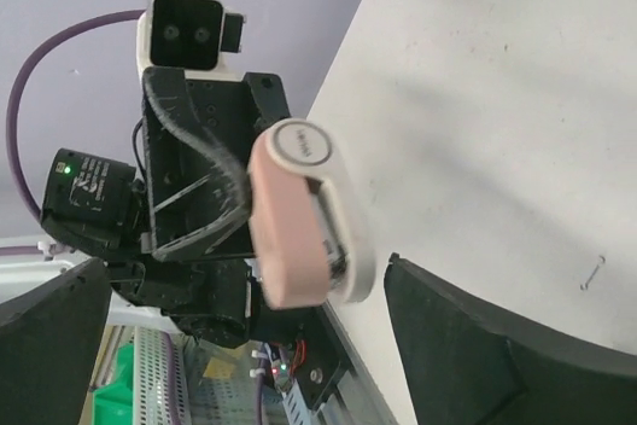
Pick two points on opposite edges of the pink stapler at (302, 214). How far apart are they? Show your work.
Actual size ~ 3.7 cm
Edge pixels: (250, 225), (359, 203)
Size in pixels = sqrt((359 - 250)**2 + (225 - 203)**2) = 111 px
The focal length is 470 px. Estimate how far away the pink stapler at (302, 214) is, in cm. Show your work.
Distance = focal length * actual size / size in pixels = 470 * 3.7 / 111 = 15.7 cm
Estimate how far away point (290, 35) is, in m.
0.685
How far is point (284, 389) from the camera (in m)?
0.509
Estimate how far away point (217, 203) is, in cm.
18.7
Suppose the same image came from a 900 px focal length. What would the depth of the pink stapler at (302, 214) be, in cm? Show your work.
Distance = focal length * actual size / size in pixels = 900 * 3.7 / 111 = 30.0 cm
